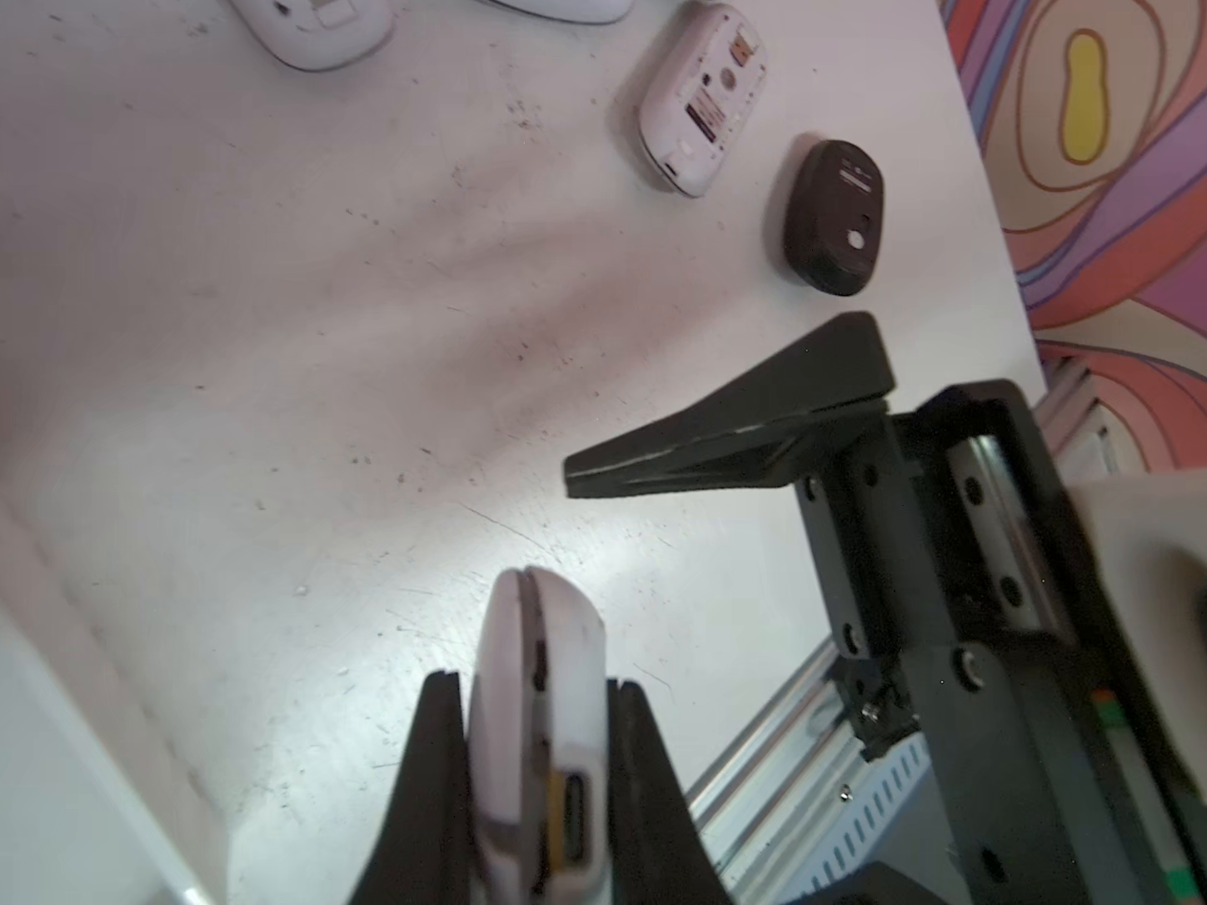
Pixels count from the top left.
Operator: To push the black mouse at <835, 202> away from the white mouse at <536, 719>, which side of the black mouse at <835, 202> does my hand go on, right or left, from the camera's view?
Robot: Left
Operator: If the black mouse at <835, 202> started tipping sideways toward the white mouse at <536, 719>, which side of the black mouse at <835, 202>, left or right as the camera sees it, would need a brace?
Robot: Left
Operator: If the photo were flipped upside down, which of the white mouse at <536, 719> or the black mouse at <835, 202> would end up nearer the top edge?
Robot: The white mouse
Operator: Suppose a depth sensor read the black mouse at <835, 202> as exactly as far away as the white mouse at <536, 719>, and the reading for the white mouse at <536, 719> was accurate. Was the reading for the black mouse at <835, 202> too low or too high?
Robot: Too low
